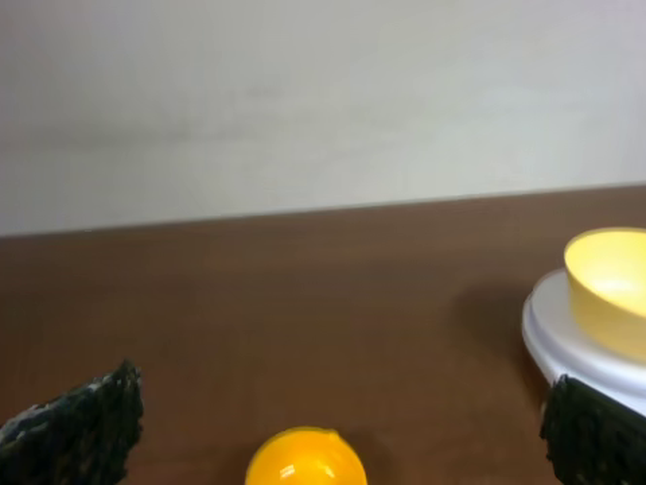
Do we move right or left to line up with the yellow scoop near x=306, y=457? left
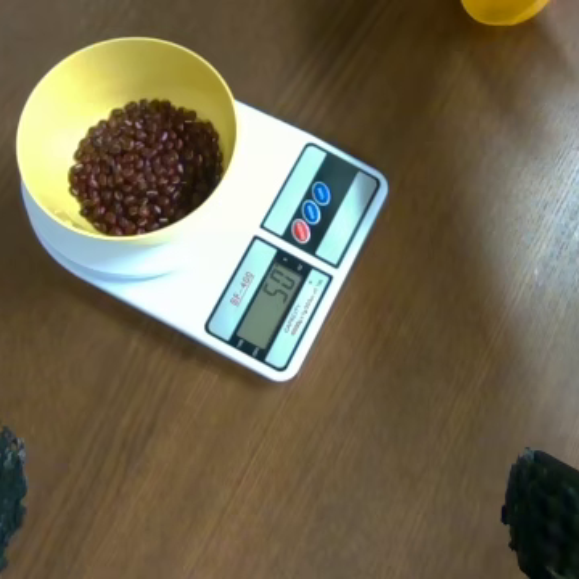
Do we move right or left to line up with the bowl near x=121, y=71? left
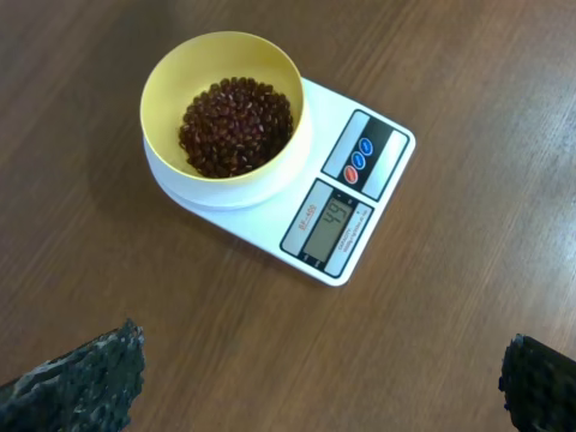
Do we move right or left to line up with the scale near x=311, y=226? left
